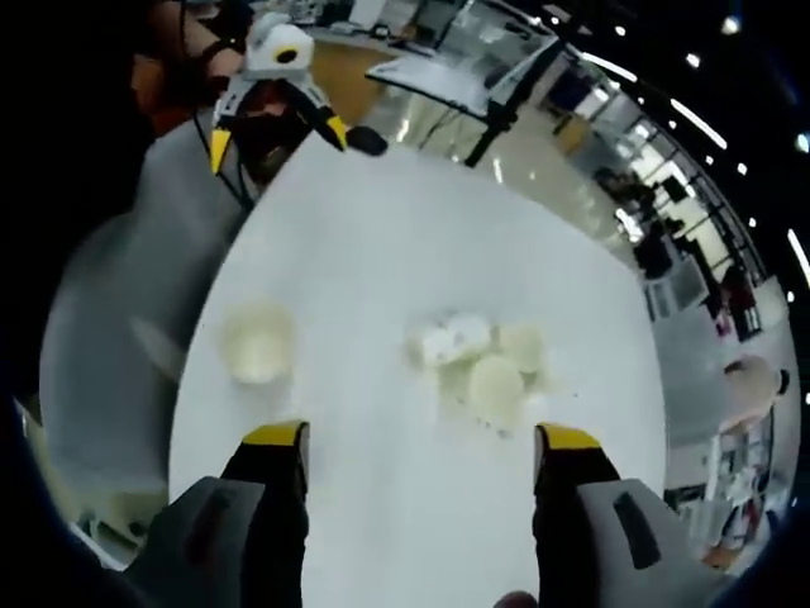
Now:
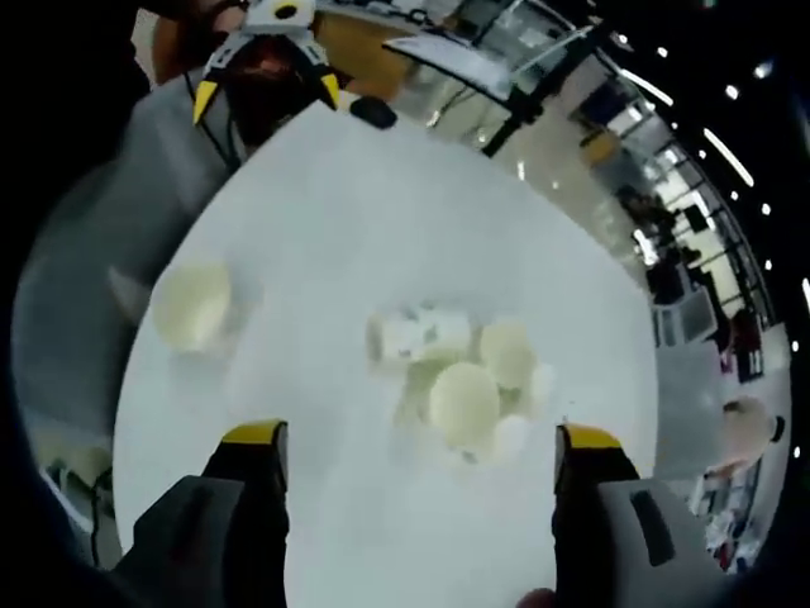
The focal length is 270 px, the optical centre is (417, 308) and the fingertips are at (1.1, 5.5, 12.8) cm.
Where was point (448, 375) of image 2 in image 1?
[482, 368]
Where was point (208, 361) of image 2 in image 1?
[270, 389]
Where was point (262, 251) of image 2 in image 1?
[297, 284]
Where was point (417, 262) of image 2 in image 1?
[431, 278]
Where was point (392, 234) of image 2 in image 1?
[407, 256]
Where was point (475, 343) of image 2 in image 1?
[494, 340]
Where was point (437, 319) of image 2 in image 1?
[461, 325]
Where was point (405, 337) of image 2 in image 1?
[439, 343]
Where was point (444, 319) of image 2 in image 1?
[467, 324]
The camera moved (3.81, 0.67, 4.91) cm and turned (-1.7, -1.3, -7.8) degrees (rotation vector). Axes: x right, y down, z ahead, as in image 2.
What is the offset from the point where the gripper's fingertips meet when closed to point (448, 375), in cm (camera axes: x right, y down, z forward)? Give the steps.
Same point in image 1: (482, 368)
Lens distortion: small
Without the rotation = (482, 368) rotated by (1.7, 1.3, 7.8) degrees = (480, 369)
Disparity in x = 480 − 448 = 32 px
Pixels from centre = 480 − 417 = 63 px
Depth = (focal length × move right − pixels from centre × move ahead) ÷ disparity = (270 × 3.81 − 63 × 4.91) ÷ 32 = (1028.7 − 309.33) ÷ 32 = 719.37 ÷ 32 = 22.5 cm
Right of the camera ≈ 2.7 cm
Down from the camera ≈ 5.8 cm
From the fingertips = (right, down, depth) − fingertips = (2.7, 5.8, 22.5) − (1.1, 5.5, 12.8) = (1.6, 0.3, 9.7) cm
Between the fingers? no
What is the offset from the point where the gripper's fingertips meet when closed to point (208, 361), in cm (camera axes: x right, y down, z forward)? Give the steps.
Same point in image 1: (270, 389)
Lens distortion: too large to triangulate
Estimated depth ≈ 20.3 cm
Right of the camera ≈ -20.7 cm
Down from the camera ≈ 5.3 cm
From the fingertips = (right, down, depth) − fingertips = (-20.7, 5.3, 20.3) − (1.1, 5.5, 12.8) = (-21.8, -0.2, 7.5) cm
Between the fingers? no
